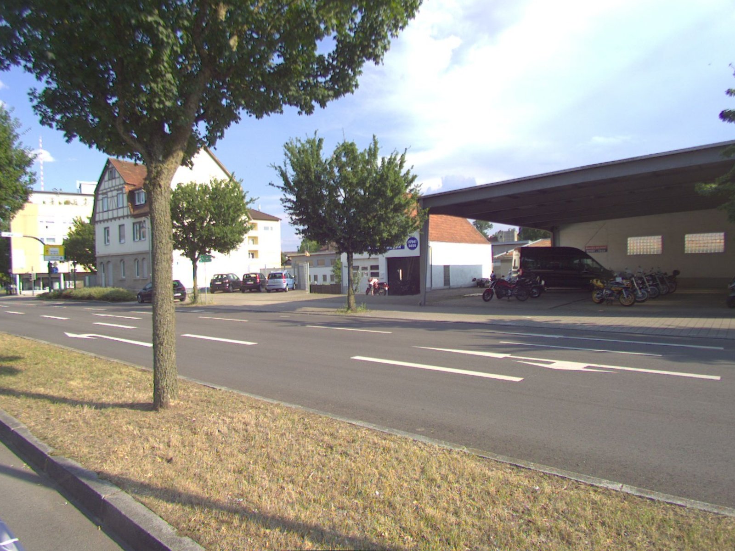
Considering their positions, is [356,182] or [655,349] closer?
[655,349]

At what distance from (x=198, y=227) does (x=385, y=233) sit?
12.2 meters

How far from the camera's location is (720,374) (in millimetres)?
6934

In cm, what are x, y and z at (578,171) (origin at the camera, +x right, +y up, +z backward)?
(756, 364, -1709)

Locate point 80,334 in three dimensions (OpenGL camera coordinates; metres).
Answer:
(-8.30, -1.65, -12.67)

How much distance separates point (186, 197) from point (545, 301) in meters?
19.8

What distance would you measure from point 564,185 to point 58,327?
1867 centimetres

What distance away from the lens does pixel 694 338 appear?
35.8 feet

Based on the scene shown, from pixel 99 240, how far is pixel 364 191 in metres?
32.1

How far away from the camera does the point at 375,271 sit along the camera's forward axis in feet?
131

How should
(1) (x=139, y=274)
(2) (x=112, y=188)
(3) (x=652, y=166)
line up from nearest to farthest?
(3) (x=652, y=166), (1) (x=139, y=274), (2) (x=112, y=188)

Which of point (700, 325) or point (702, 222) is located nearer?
point (700, 325)

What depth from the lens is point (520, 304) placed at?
2046cm

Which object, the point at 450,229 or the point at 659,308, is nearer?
the point at 659,308

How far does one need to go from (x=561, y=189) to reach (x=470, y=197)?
186 inches

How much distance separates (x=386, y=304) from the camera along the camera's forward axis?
75.3 ft

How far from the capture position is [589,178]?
16.9 m

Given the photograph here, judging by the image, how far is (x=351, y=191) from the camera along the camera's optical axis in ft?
59.0

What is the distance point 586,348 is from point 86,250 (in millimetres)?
51277

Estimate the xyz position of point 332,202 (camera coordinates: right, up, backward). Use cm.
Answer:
(-145, 288, -1862)

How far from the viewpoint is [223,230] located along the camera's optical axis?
24.1 m

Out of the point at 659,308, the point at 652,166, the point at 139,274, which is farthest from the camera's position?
the point at 139,274

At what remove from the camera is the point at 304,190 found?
18.9m
